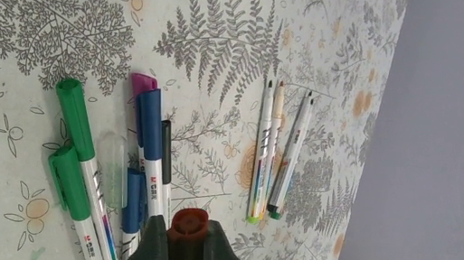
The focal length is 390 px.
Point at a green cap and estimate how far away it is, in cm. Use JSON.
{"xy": [70, 90], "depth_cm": 18.8}
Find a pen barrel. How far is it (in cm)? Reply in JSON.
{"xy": [90, 173], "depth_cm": 21.1}
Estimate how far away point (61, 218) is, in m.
0.214
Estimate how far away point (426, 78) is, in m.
0.644
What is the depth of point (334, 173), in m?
0.547
